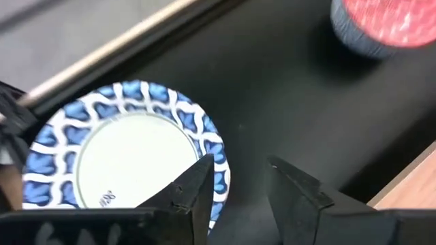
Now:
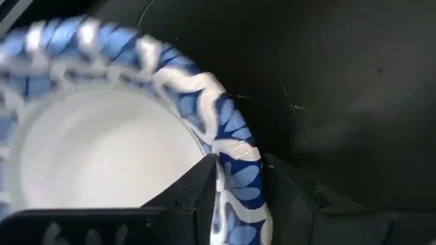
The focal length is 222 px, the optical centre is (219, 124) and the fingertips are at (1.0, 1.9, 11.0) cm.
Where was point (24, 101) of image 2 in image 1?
[98, 120]
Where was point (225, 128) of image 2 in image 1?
[207, 128]
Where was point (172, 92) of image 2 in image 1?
[181, 114]
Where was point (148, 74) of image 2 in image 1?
[172, 103]
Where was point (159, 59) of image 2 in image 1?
[178, 96]
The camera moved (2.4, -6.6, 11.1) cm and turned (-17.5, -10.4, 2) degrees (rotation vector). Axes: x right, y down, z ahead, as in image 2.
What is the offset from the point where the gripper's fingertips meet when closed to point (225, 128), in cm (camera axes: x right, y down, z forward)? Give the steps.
Match in image 1: (207, 128)
Lens distortion: small
Without the rotation = (207, 128) rotated by (17.5, 10.4, -2) degrees = (247, 58)
Parallax in y = 58 - 128 = -70 px
Pixels from centre = 58 - 124 = -66 px
Depth = (focal length * move down - pixels from centre * move ahead) / parallax = (222 * (-6.6) - (-66) * 11.1) / (-70) = (-1465.2 - (-732.6)) / (-70) = -732.6 / (-70) = 10.5 cm
Right of the camera = (x - centre x) * depth / focal length = (225 - 219) * 10.5 / 222 = 0.3 cm
Down from the camera = (y - centre y) * depth / focal length = (128 - 124) * 10.5 / 222 = 0.2 cm
Offset = (right, down, depth) - fingertips = (0.3, 0.2, 10.5) - (1.0, 1.9, 11.0) = (-0.7, -1.7, -0.5) cm
Would closing now pinch that exact spot? maybe
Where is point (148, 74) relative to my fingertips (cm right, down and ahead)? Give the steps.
Match in image 1: (172, 103)
Lens distortion: small
Without the rotation = (172, 103) rotated by (17.5, 10.4, -2) degrees = (209, 32)
Parallax in x = 209 - 148 = 61 px
Pixels from centre = 209 - 219 = -10 px
Depth = (focal length * move right - pixels from centre * move ahead) / parallax = (222 * 2.4 - (-10) * 11.1) / 61 = (532.8 - (-111)) / 61 = 643.8 / 61 = 10.6 cm
Right of the camera = (x - centre x) * depth / focal length = (148 - 219) * 10.6 / 222 = -3.4 cm
Down from the camera = (y - centre y) * depth / focal length = (74 - 124) * 10.6 / 222 = -2.4 cm
Offset = (right, down, depth) - fingertips = (-3.4, -2.4, 10.6) - (1.0, 1.9, 11.0) = (-4.4, -4.3, -0.4) cm
Would closing now pinch that exact spot? no
